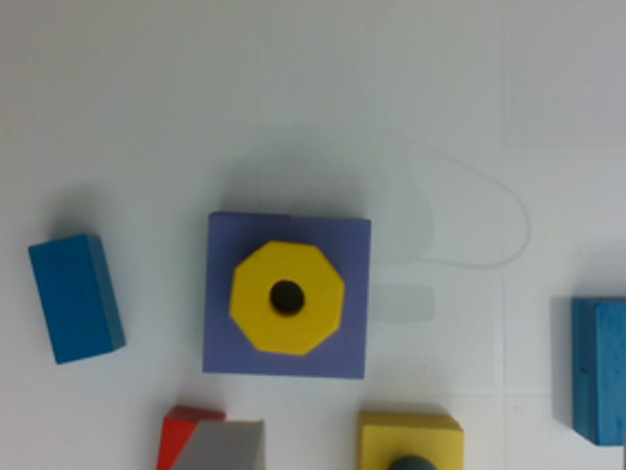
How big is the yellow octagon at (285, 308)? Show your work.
Actual size ≈ 5.0 cm
Edges: (280, 353), (293, 244)
Size in the image = √((293 - 280)² + (353 - 244)²) = 110 px
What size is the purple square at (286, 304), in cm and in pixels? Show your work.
Actual size ≈ 7.8 cm
Edges: (283, 375), (290, 217)
Size in the image = √((290 - 283)² + (375 - 217)²) = 158 px
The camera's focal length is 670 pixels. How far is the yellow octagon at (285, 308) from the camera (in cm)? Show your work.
Distance = focal length × actual size / size in the image = 670 × 5.0 / 110 = 30.5 cm
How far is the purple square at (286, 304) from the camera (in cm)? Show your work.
Distance = focal length × actual size / size in the image = 670 × 7.8 / 158 = 33.1 cm
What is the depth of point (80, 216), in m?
0.361
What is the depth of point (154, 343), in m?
0.362
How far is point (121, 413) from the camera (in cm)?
36.3
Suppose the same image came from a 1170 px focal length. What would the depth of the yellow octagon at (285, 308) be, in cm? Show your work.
Distance = focal length × actual size / size in the image = 1170 × 5.0 / 110 = 53.2 cm
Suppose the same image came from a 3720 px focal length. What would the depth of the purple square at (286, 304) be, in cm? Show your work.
Distance = focal length × actual size / size in the image = 3720 × 7.8 / 158 = 183.6 cm
